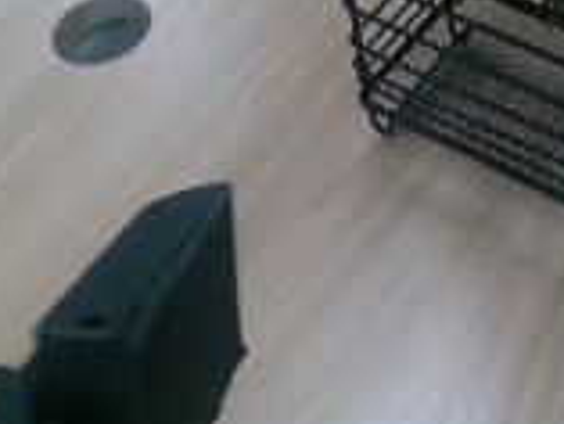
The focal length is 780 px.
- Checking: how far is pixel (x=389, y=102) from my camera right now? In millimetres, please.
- 337 mm.
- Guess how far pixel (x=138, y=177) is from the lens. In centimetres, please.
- 34 cm.
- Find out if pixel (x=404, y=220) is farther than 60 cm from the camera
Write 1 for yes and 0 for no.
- 0
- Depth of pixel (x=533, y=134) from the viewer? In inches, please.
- 12 in.
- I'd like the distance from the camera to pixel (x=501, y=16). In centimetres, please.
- 35 cm.
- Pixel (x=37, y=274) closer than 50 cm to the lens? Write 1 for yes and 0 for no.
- 1
